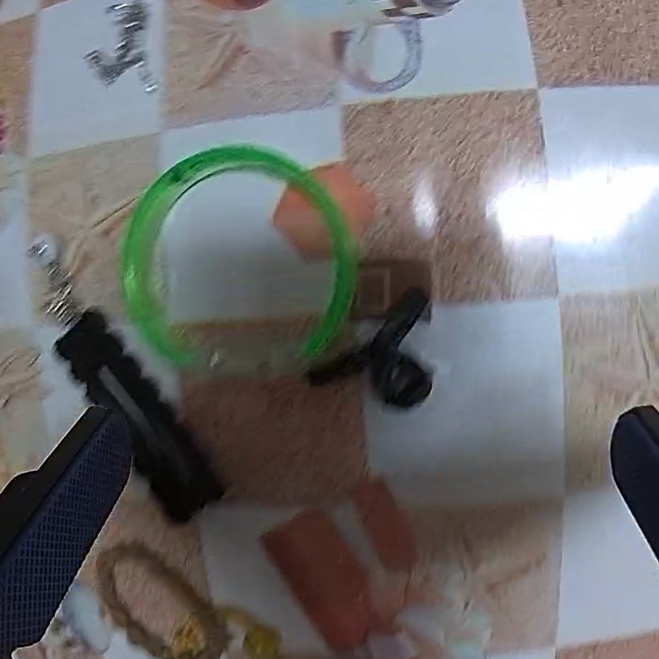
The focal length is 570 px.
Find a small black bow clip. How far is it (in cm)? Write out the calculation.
Location: (401, 381)
Endpoints: (368, 340), (420, 403)
Span in the image = √((420 − 368)² + (403 − 340)²) = 82 px
Actual span ≈ 2.6 cm
Depth = focal length × actual span ÷ span in the image = 570 × 2.6 ÷ 82 = 18.1 cm
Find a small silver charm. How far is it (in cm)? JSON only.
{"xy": [129, 55], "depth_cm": 19.4}
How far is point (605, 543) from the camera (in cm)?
16.7
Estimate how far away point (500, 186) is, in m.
0.176
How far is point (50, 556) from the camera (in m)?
0.075
